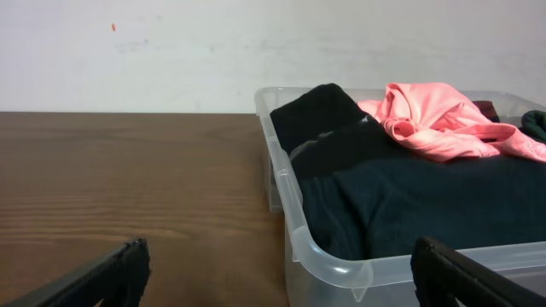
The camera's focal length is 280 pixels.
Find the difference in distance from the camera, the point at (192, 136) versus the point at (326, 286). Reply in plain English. The gap is 349 mm.
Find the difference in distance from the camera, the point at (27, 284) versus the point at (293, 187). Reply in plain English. The gap is 63 mm.
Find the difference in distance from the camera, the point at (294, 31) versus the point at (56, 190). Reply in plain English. The gap is 190 mm.
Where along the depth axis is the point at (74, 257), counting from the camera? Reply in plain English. 281 mm from the camera.
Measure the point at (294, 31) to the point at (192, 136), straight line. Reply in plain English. Roughly 289 mm in a straight line.
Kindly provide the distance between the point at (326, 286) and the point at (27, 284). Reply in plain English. ~276 mm
